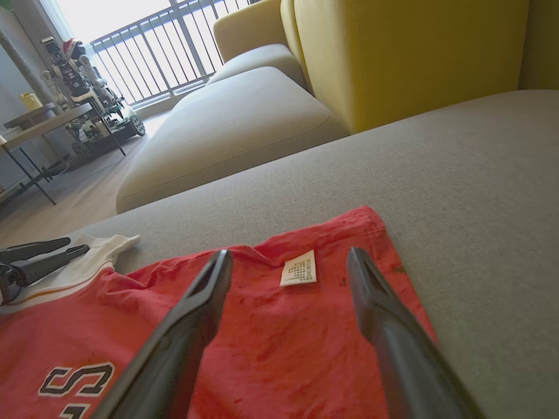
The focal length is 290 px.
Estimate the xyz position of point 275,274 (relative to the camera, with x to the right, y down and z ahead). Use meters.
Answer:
(-0.003, 0.049, 0.216)

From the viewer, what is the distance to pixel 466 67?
489 mm

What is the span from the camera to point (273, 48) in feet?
6.614

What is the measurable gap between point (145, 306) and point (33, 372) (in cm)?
10.2

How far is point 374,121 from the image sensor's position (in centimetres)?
56.6

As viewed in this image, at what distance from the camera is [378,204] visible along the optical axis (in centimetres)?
25.5

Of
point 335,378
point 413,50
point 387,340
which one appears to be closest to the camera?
point 387,340

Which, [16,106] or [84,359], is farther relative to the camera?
[16,106]

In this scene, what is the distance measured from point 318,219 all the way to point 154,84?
3.844 meters

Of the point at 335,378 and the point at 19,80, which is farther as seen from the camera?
the point at 19,80

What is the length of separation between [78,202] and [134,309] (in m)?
1.963

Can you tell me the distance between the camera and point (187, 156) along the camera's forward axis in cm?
64.5

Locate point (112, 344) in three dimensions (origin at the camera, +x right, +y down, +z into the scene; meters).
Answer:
(-0.124, 0.100, 0.214)

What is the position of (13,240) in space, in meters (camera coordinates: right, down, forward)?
(-1.578, 0.182, 1.695)

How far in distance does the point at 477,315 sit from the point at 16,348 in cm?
35.4

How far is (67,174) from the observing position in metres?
2.560

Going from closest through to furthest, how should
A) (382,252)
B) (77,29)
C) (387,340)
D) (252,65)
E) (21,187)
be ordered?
(387,340) → (382,252) → (252,65) → (21,187) → (77,29)

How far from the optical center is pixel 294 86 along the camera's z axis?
2.966ft

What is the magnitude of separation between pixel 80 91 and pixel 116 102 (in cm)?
30.3

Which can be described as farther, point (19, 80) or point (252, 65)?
point (19, 80)

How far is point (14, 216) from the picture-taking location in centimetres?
207.3

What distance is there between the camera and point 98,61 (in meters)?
3.173

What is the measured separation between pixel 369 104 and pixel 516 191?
1.242 ft
